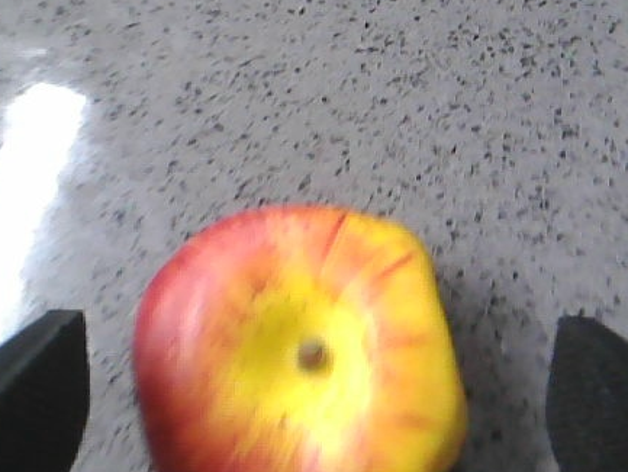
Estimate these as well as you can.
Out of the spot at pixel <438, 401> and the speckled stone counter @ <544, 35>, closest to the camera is the spot at pixel <438, 401>.
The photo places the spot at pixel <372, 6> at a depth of 22.6 centimeters.
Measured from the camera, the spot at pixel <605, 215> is 20.8 centimeters away.
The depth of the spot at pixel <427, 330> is 13.7 centimeters.
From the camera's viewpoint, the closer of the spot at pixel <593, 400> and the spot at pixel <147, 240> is the spot at pixel <593, 400>.
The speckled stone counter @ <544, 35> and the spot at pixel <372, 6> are 5.5 centimeters apart.
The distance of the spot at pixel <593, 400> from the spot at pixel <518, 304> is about 10.4 centimeters.
